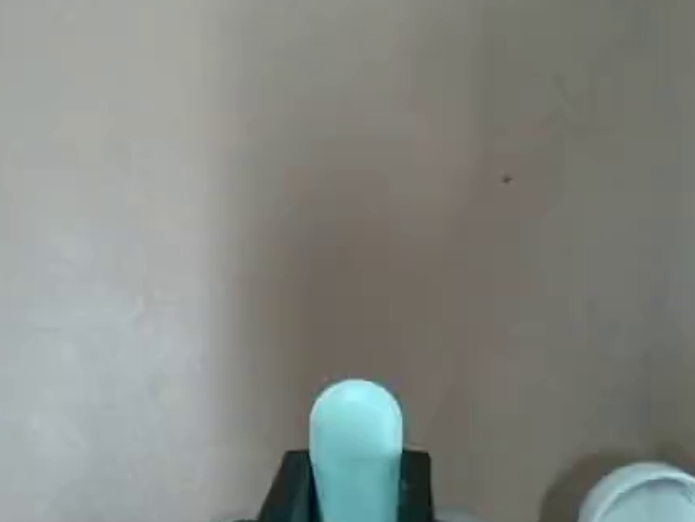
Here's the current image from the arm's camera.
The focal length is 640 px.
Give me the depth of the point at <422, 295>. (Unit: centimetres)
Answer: Roughly 33 cm.
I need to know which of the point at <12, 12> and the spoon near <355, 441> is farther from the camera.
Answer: The point at <12, 12>.
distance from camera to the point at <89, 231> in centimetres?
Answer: Roughly 32 cm.
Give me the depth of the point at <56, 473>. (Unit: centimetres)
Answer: Roughly 33 cm.
